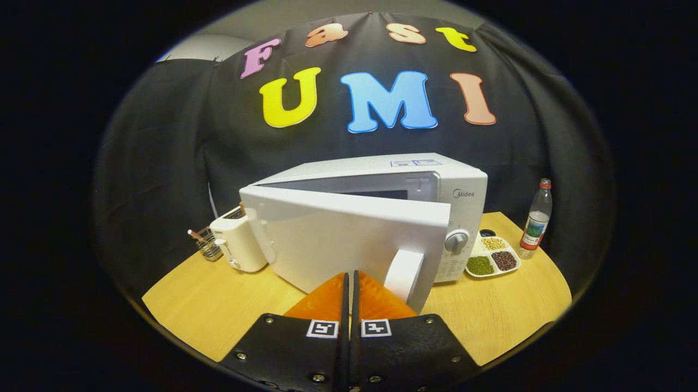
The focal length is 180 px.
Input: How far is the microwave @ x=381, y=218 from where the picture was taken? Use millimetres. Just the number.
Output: 127
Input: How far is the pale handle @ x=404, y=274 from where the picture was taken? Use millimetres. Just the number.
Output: 113
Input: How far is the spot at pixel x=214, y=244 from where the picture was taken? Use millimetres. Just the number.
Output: 451
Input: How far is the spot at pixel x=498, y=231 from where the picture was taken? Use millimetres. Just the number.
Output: 387
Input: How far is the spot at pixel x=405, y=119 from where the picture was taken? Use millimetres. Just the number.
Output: 568
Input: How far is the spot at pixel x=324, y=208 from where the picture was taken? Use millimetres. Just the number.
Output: 154
